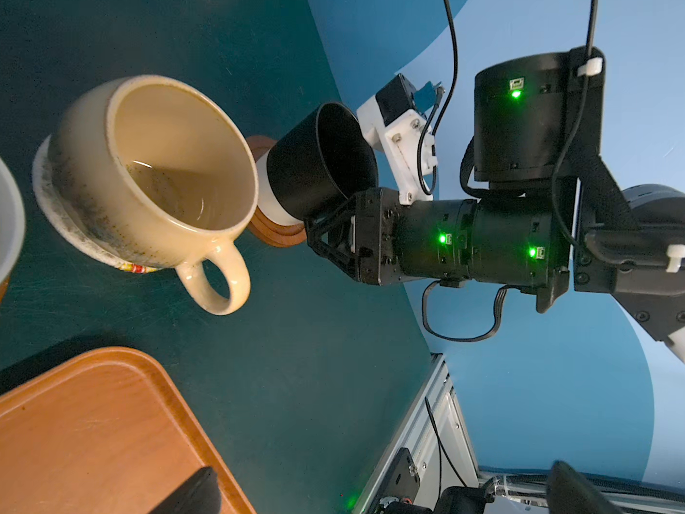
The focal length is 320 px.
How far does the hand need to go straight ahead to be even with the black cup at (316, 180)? about 22.2 cm
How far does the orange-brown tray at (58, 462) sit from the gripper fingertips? about 21.0 cm
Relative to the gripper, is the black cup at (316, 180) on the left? yep
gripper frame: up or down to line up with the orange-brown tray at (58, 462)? down
